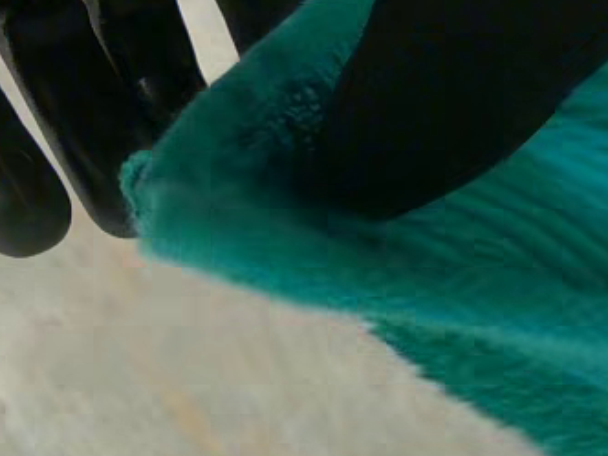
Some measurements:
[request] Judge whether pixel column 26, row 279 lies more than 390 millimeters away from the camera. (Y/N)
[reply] Y
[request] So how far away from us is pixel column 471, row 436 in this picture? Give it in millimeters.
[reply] About 543 millimeters.
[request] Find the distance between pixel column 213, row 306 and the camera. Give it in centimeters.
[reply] I'd estimate 58.6 centimeters.
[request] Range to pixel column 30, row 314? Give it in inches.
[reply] The camera is 23.4 inches from pixel column 30, row 314.
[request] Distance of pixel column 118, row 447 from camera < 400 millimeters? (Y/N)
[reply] N
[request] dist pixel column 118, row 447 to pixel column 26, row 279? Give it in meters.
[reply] They're about 0.168 meters apart.
